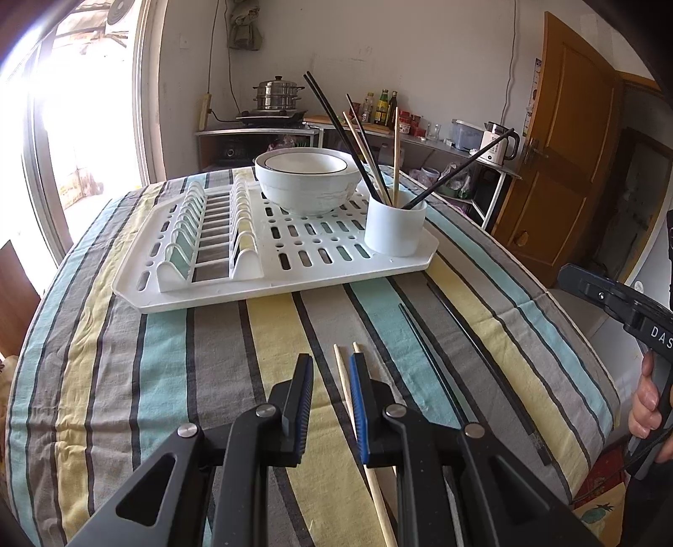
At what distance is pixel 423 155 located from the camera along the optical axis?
58.14 inches

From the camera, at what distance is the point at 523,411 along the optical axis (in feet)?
0.56

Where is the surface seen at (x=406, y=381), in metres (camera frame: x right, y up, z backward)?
(0.058, -0.068, -0.191)

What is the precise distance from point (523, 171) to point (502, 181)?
8.10 inches

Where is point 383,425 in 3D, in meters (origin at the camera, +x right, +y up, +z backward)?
(0.016, -0.043, -0.076)

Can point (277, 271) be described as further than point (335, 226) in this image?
No

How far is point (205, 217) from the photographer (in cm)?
33.4

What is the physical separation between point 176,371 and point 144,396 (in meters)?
0.04

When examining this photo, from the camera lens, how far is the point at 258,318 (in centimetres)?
22.0

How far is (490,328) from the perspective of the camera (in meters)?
0.24

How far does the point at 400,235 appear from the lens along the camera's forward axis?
0.27 meters

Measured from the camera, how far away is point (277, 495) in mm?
120

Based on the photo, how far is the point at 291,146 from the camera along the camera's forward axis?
123.3cm

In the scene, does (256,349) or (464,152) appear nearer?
(256,349)

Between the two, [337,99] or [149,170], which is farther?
[337,99]

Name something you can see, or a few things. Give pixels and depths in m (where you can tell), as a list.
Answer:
- wall [421, 49]
- brown wooden door [558, 138]
- crowded white cylindrical cup [395, 224]: 0.266 m

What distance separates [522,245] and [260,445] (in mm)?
1899

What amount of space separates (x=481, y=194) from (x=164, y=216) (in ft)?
5.58
